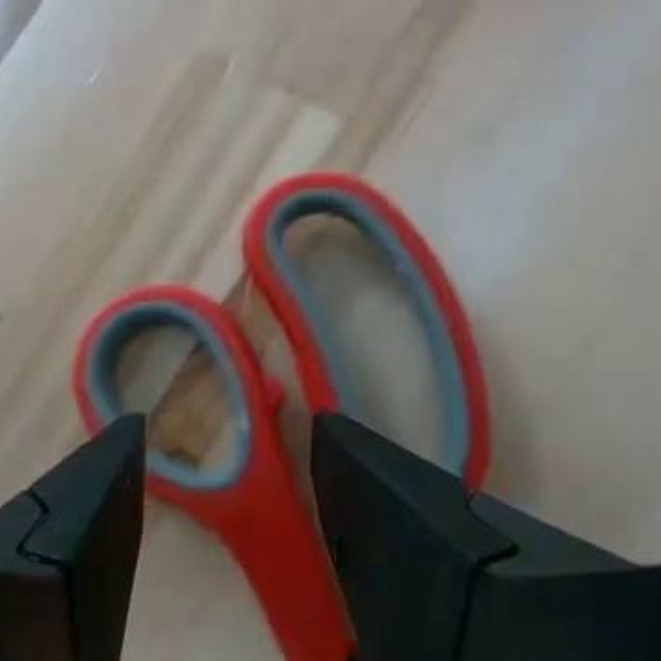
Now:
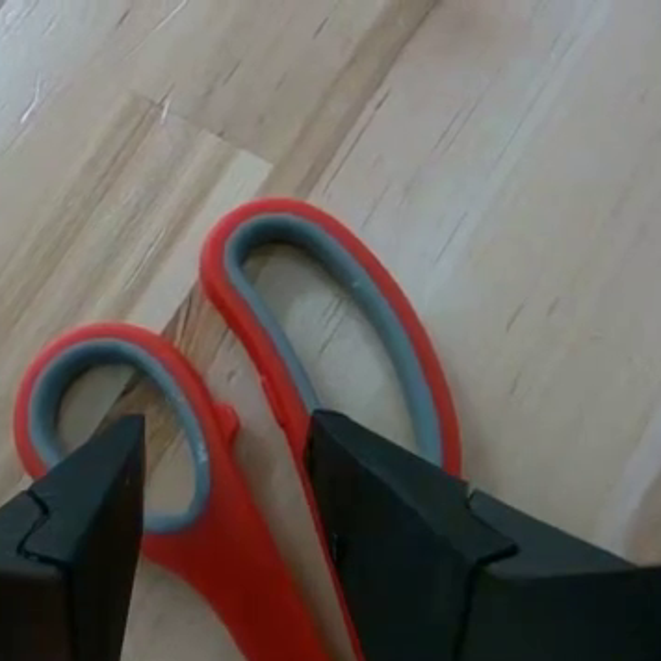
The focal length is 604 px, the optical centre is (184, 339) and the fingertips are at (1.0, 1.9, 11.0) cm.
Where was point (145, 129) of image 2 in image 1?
[211, 86]
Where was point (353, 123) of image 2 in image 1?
[421, 78]
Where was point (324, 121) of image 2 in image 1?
[392, 75]
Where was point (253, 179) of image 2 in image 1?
[320, 136]
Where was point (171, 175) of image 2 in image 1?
[238, 133]
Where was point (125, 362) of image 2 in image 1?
[180, 325]
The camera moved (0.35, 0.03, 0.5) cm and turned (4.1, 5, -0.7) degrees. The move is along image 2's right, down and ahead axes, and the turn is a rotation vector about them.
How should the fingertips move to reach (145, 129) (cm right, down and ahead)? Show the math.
In image 1: (211, 86)
Lens distortion: small
Corrected for the turn = (211, 86) rotated by (-4.1, -5, 0.7) degrees = (161, 136)
Disparity in x = 161 − 145 = 16 px
Pixels from centre = 161 − 184 = -23 px
Depth = (focal length × move right − pixels from centre × move ahead) / disparity = (604 × 0.35 − (-23) × 0.5) / 16 = (211.4 − (-11.5)) / 16 = 222.9 / 16 = 13.9 cm
Right of the camera = (x − centre x) × depth / focal length = (145 − 184) × 13.9 / 604 = -0.9 cm
Down from the camera = (y − centre y) × depth / focal length = (129 − 339) × 13.9 / 604 = -4.8 cm
Offset = (right, down, depth) − fingertips = (-0.9, -4.8, 13.9) − (1.0, 1.9, 11.0) = (-1.9, -6.7, 2.9) cm
Between the fingers? no
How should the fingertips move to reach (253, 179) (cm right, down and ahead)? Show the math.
In image 1: (320, 136)
Lens distortion: small, but the shift is too small to rely on once the turn is undone
Depth ≈ 13.9 cm
Right of the camera = (x − centre x) × depth / focal length = (253 − 184) × 13.9 / 604 = 1.6 cm
Down from the camera = (y − centre y) × depth / focal length = (179 − 339) × 13.9 / 604 = -3.7 cm
Offset = (right, down, depth) − fingertips = (1.6, -3.7, 13.9) − (1.0, 1.9, 11.0) = (0.6, -5.6, 2.9) cm
Between the fingers? no
